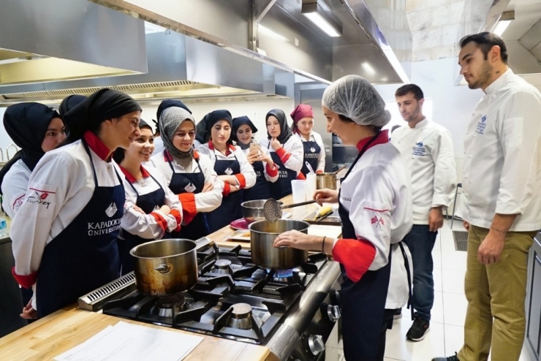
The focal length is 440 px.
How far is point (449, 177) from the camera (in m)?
2.916
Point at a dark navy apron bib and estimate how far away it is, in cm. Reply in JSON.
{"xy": [82, 250], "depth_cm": 173.2}
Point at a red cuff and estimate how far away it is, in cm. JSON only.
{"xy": [354, 256], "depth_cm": 165.0}
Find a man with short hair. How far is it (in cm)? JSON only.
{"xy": [426, 194], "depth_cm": 300.2}
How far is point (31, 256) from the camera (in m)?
1.712
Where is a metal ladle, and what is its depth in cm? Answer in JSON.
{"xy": [277, 208], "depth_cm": 200.2}
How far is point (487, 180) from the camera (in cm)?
225.6
